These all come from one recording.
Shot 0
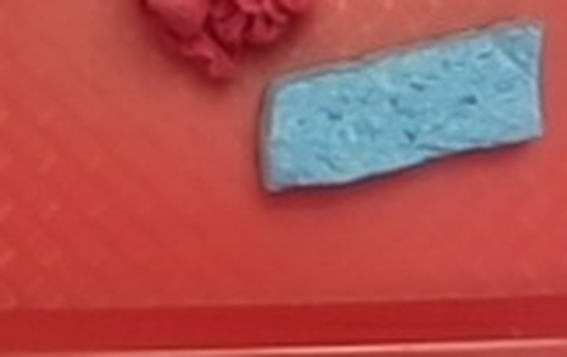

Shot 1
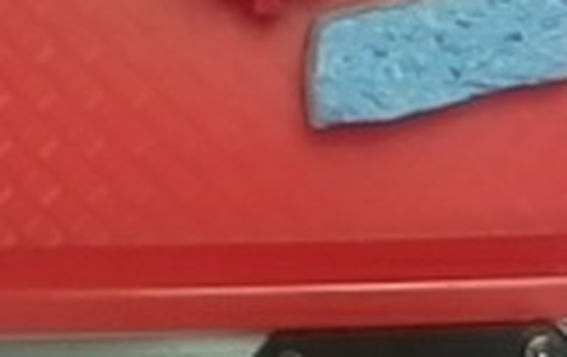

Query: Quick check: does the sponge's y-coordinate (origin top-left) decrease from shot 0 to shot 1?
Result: Yes.
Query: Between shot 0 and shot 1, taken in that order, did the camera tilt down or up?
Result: Down.
